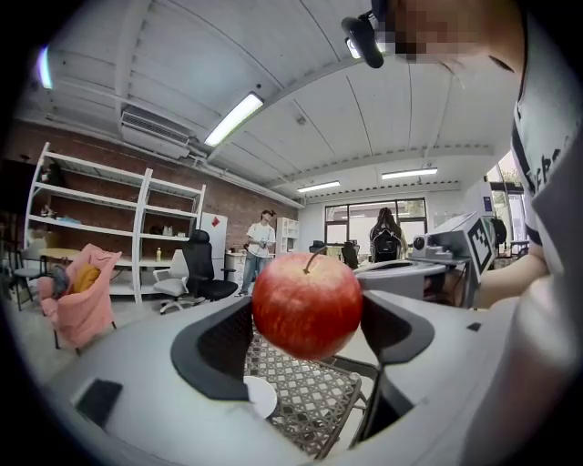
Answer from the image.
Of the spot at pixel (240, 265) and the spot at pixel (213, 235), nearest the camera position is the spot at pixel (213, 235).
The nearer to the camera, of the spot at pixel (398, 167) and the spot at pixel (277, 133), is the spot at pixel (277, 133).
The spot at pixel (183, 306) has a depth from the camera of 1.40 m.
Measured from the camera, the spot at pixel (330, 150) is 2.19 m away.
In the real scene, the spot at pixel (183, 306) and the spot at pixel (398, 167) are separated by 4.50 m, point to point.
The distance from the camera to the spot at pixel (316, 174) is 2.79 m.
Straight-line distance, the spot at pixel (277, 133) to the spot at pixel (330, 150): 0.96 m.
